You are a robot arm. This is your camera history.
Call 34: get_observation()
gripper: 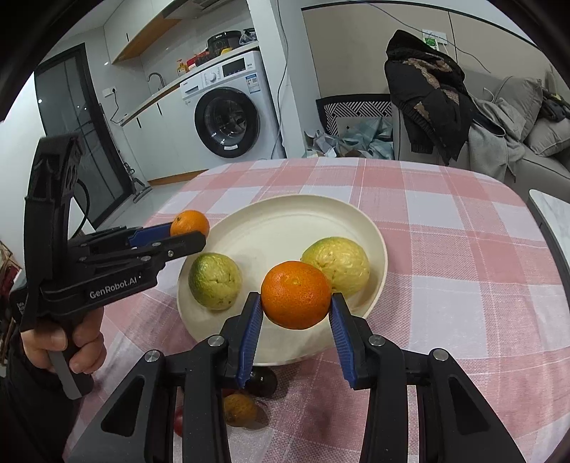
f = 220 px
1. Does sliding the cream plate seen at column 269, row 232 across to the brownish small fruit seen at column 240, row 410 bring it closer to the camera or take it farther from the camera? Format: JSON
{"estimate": "closer"}
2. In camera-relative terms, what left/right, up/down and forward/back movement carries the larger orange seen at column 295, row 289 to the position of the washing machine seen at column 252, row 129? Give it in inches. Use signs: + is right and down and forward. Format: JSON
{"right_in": -9.4, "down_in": -26.5, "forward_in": 38.2}
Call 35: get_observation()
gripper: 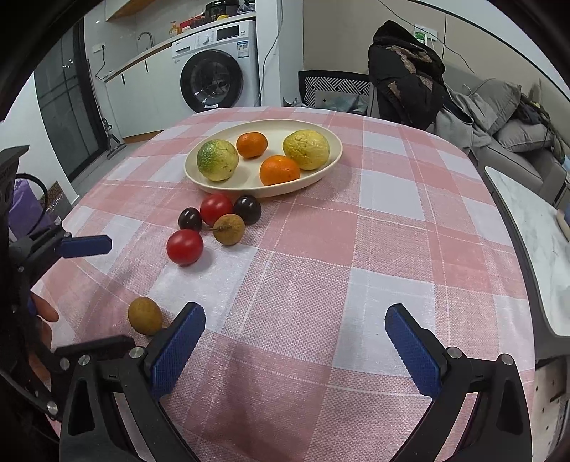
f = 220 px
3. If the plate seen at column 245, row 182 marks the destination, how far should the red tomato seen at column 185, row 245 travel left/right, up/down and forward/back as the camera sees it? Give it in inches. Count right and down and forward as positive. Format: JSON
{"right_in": 1.1, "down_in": -2.8, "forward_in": 3.2}
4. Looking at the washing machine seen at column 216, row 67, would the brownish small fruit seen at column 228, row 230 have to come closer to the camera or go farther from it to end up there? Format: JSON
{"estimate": "farther"}
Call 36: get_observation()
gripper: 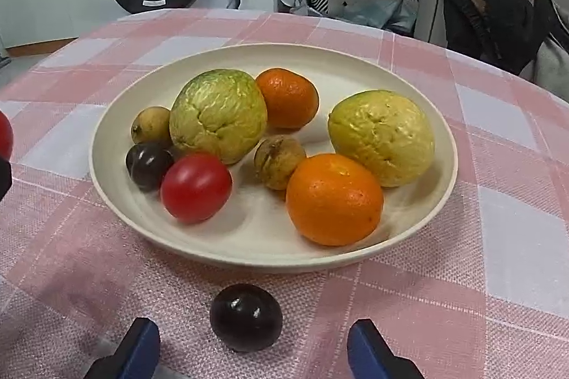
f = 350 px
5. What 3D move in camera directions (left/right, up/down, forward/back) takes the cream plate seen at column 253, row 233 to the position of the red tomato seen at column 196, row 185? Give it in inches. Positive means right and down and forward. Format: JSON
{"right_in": -0.9, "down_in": -0.8, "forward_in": -0.5}
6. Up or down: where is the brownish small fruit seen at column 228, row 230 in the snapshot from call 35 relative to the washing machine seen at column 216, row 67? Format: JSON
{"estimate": "down"}
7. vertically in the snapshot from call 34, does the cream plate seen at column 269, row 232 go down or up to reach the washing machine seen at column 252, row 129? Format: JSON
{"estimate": "up"}
